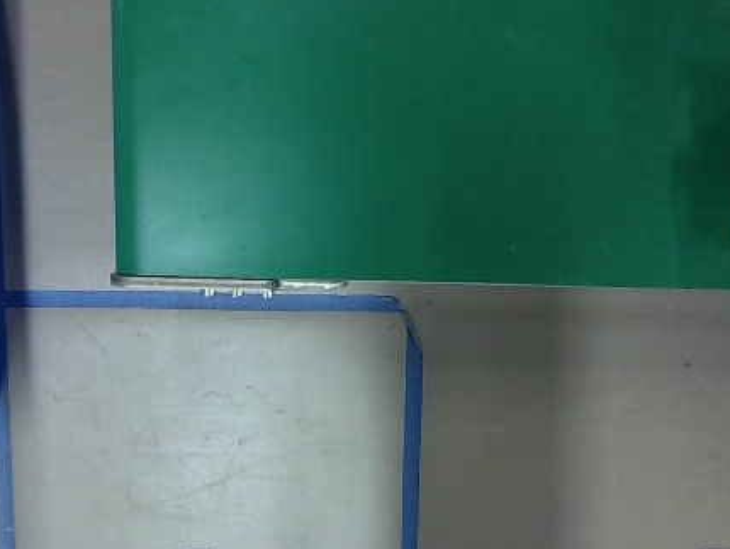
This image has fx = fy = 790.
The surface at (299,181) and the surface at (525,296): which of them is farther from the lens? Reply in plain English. The surface at (525,296), by depth.
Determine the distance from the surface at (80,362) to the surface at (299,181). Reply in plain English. ~18.4 cm
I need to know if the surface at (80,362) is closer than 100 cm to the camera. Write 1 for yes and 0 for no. 1
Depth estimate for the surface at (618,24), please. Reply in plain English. Somewhere near 36.9 cm.
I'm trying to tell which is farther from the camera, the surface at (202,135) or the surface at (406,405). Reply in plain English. That would be the surface at (406,405).
